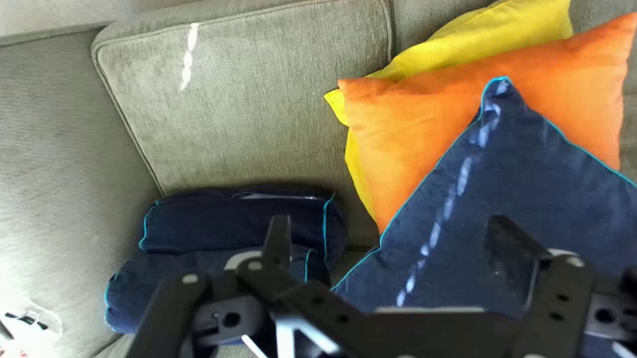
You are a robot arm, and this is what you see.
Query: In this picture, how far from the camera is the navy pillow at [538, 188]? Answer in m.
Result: The depth is 0.410 m.
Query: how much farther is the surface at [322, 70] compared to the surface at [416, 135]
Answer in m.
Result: Around 0.126 m, I think.
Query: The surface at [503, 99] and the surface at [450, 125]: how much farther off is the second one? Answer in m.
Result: My estimate is 0.094 m.
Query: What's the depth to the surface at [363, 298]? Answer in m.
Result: Estimated at 0.544 m.
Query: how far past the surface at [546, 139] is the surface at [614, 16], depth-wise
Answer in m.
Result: Something like 0.125 m.
